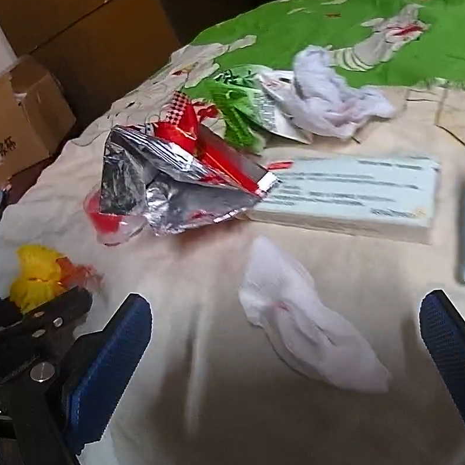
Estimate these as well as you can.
(1) Suppose the camera were aimed squarely at the crumpled white tissue at (309, 328). Which way, right or left, should it pan to center the green wrapper at (238, 103)?
Solution: left
(2) Would choosing the crumpled white tissue at (309, 328) be an error if the request was for whichever of the crumpled white tissue at (309, 328) and the green wrapper at (238, 103) is further right in the image?
Solution: no
